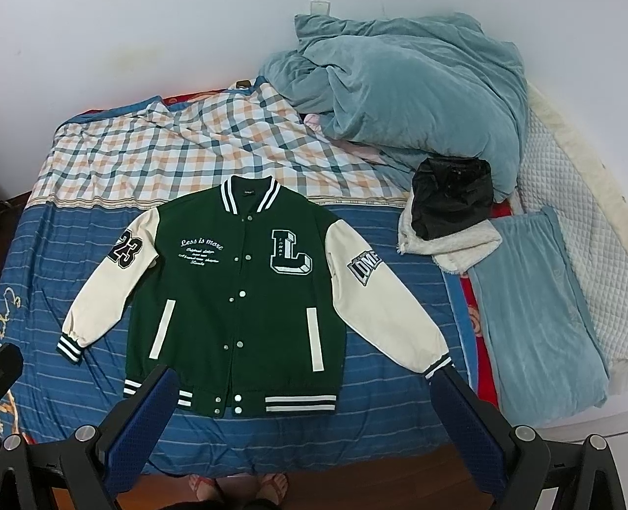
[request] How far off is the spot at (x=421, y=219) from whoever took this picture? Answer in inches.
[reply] 31.4 in or so.
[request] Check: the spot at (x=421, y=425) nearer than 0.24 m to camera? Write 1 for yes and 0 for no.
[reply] 0
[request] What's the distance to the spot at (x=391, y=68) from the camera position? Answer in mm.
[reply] It's 728 mm away.
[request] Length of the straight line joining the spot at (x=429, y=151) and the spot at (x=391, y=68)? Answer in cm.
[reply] Close to 27.3 cm.
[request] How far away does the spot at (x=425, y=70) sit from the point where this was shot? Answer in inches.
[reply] Its depth is about 28.2 in.
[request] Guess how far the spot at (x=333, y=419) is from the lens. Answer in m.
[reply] Depth: 0.571 m.
